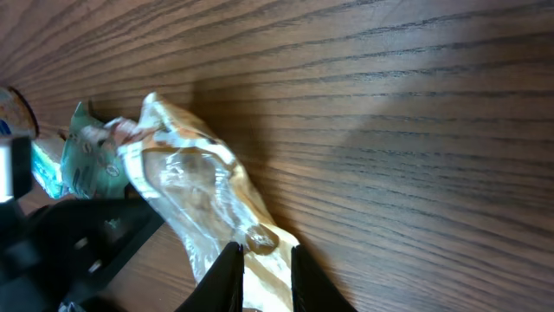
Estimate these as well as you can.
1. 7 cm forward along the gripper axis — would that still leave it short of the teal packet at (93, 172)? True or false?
true
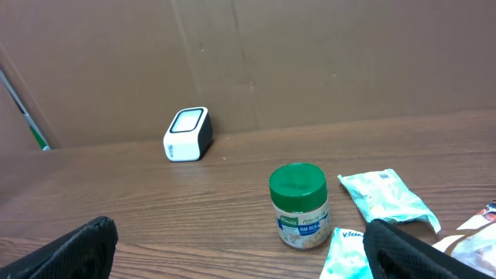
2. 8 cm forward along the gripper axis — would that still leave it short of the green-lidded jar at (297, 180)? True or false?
true
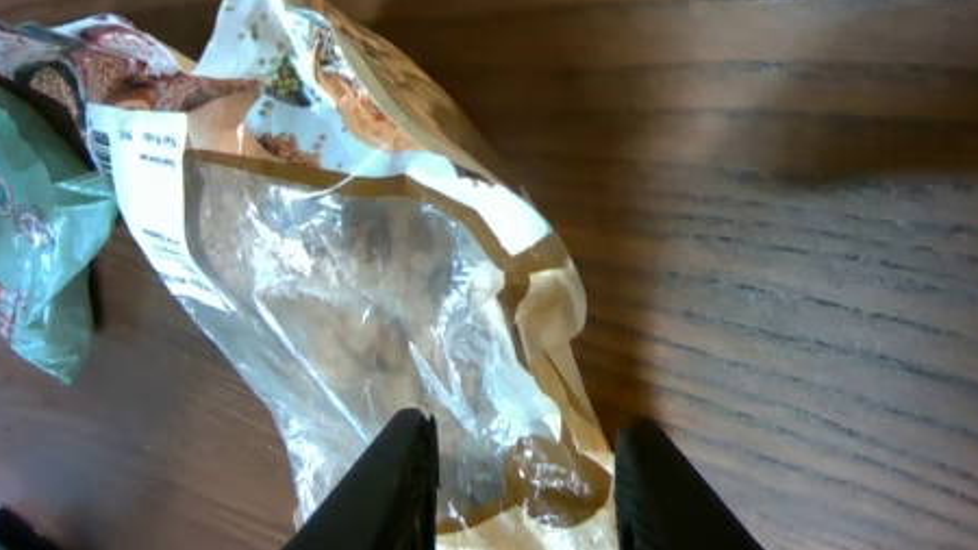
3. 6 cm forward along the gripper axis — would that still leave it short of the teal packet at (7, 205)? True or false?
true
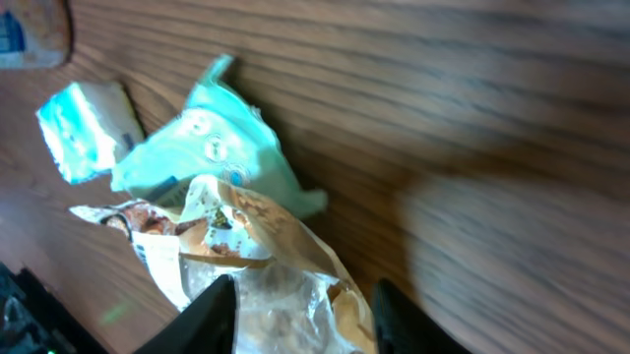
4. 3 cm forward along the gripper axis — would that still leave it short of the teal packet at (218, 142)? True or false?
true
